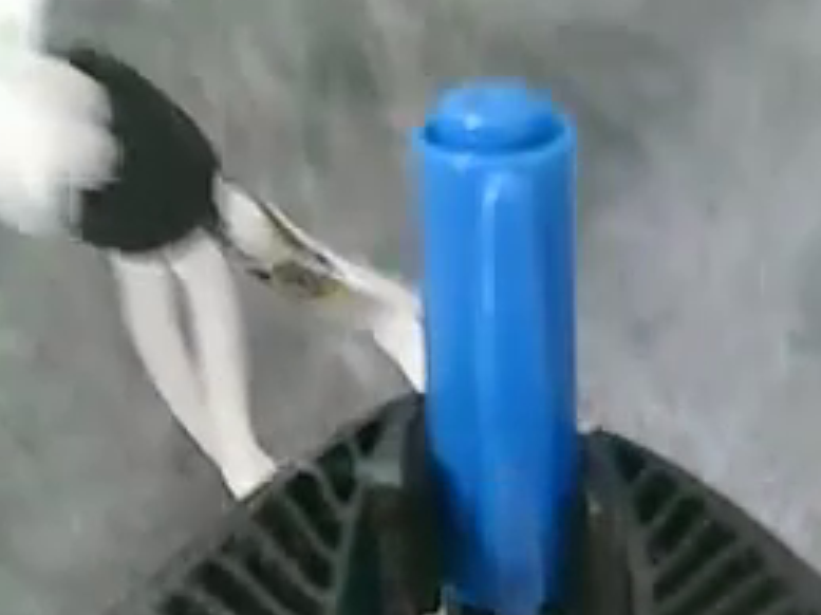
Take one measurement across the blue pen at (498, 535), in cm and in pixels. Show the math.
Actual size ≈ 1.2 cm
Edge pixels: (442, 537), (575, 534)
Size in the image = √((575 - 442)² + (537 - 534)²) = 133 px
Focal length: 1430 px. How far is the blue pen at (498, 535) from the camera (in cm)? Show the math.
Depth = focal length × actual size / size in the image = 1430 × 1.2 / 133 = 12.9 cm
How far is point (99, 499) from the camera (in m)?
0.23
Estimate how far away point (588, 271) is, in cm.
22.6
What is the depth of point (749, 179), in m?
0.23
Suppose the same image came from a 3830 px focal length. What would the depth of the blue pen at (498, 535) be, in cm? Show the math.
Depth = focal length × actual size / size in the image = 3830 × 1.2 / 133 = 34.6 cm
